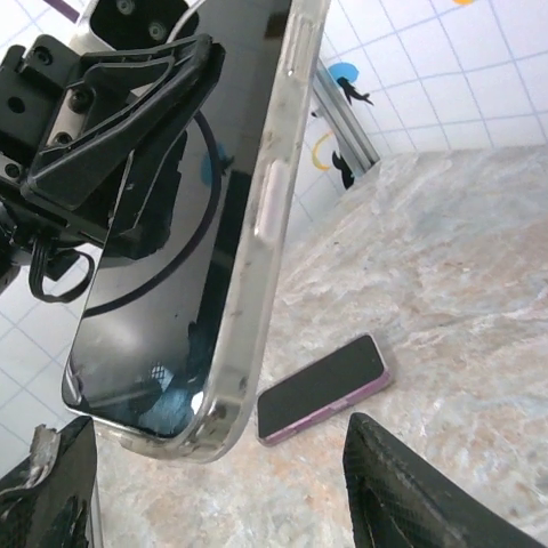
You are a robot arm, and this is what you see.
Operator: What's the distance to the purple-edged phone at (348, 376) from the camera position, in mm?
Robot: 437 millimetres
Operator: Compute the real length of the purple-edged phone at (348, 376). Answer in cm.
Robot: 14.3 centimetres
